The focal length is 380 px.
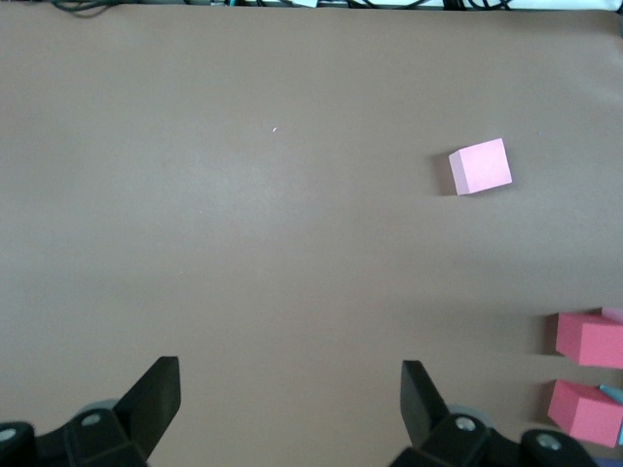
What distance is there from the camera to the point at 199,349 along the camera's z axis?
63.6 centimetres

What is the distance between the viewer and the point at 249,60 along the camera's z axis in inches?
23.79

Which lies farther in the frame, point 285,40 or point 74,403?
point 74,403

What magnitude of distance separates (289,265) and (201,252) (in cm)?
15.0

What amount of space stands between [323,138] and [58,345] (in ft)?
1.92

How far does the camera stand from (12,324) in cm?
66.8

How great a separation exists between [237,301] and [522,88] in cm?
55.6

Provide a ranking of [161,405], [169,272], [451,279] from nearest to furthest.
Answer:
[161,405], [451,279], [169,272]

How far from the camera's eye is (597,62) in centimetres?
55.4

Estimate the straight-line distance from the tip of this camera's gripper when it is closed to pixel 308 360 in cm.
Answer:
47.4

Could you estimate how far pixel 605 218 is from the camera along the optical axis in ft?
1.84

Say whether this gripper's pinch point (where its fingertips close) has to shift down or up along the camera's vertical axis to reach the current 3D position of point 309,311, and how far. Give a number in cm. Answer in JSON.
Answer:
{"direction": "down", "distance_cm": 5.8}

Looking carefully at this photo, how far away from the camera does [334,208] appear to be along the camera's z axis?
1.974 ft

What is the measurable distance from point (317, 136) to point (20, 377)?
676 millimetres

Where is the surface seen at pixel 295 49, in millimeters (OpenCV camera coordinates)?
(-30, -299, 596)

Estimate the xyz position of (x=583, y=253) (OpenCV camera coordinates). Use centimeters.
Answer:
(40.8, 2.4, 56.7)

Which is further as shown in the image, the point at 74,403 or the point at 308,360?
the point at 74,403

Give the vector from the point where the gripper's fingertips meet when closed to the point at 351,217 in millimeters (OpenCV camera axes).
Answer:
(70, -94, 435)

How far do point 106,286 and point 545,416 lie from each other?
749 millimetres

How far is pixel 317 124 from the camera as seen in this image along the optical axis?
59.8 centimetres

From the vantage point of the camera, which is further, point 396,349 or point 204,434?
point 204,434

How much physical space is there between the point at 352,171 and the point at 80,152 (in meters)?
0.47

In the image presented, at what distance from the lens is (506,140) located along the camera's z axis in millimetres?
571

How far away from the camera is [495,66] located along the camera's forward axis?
0.57 meters

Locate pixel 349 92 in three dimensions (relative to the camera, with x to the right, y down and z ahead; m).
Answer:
(0.056, -0.227, 0.591)

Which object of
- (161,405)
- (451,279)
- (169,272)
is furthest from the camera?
(169,272)

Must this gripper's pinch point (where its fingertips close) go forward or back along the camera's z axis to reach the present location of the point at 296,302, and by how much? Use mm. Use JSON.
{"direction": "forward", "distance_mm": 450}
